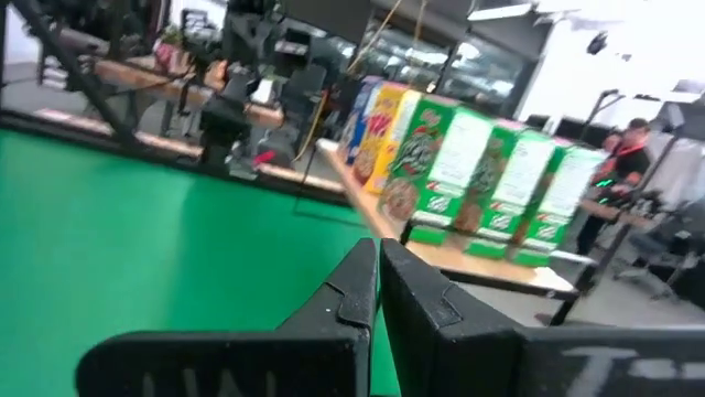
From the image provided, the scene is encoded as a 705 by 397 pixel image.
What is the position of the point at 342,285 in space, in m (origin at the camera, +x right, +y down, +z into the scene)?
(-0.002, 0.018, 0.075)

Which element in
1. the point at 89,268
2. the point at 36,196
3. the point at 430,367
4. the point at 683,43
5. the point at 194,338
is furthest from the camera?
the point at 683,43

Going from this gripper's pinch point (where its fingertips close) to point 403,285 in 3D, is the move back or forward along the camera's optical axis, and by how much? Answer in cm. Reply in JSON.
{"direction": "back", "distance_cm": 3.2}

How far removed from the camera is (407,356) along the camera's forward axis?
77mm

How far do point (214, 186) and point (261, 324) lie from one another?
1.450 feet

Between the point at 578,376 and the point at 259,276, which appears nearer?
the point at 578,376

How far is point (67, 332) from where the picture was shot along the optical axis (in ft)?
1.05

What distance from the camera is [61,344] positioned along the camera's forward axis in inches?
12.03

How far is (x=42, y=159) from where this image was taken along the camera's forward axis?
2.074 feet

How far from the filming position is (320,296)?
0.07 metres

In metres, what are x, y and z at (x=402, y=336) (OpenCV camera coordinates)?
(0.011, 0.031, 0.079)

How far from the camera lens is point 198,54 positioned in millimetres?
551

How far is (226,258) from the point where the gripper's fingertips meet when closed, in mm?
476

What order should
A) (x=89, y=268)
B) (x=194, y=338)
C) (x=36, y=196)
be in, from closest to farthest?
(x=194, y=338) < (x=89, y=268) < (x=36, y=196)

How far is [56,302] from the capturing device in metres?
0.35

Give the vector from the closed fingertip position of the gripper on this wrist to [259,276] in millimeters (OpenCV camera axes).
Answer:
(-144, 95, 412)

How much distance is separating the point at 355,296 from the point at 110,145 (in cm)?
82.7

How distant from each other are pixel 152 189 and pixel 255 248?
24.8 cm

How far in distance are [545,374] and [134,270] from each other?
49.7 centimetres

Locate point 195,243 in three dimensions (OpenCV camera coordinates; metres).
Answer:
(-0.238, 0.070, 0.548)

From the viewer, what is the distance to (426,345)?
0.06 metres

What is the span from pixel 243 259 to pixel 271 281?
2.52 inches

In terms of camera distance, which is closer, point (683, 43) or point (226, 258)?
point (226, 258)

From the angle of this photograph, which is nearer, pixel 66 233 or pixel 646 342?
pixel 646 342

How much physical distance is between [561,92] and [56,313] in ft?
11.87

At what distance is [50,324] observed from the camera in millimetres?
321

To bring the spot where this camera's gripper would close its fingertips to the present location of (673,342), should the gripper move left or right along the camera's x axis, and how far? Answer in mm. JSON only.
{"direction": "right", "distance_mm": 22}
